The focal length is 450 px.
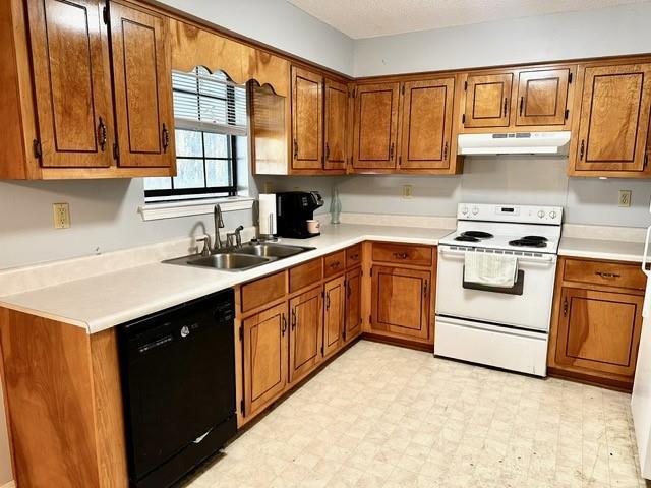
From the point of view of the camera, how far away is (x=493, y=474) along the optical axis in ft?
6.93

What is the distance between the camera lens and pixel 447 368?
321 cm

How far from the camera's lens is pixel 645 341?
228cm

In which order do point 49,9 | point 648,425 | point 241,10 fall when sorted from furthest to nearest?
point 241,10 > point 648,425 > point 49,9

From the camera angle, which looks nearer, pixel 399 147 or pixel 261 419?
pixel 261 419

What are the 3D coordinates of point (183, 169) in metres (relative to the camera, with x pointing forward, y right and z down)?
(2.78, -0.87, -0.46)

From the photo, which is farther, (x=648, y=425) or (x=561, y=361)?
(x=561, y=361)

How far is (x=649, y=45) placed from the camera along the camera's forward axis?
279 cm

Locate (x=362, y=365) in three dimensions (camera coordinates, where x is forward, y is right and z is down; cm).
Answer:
(324, 27, 87)

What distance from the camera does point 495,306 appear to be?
10.2 ft

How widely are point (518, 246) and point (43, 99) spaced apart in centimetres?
276

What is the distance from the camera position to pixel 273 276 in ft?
8.00

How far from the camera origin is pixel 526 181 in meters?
3.47

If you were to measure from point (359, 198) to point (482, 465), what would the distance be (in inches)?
99.9

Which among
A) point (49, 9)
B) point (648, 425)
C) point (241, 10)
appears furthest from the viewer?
point (241, 10)

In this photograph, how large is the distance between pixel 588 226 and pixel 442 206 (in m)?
1.08

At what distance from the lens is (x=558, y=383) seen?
9.85ft

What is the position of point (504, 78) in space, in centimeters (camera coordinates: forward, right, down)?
(322, 127, -118)

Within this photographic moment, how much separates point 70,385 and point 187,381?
443 mm

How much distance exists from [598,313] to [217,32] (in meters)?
2.83

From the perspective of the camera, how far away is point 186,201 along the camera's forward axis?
2723mm

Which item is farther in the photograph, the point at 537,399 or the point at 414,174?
the point at 414,174

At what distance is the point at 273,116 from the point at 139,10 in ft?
3.91
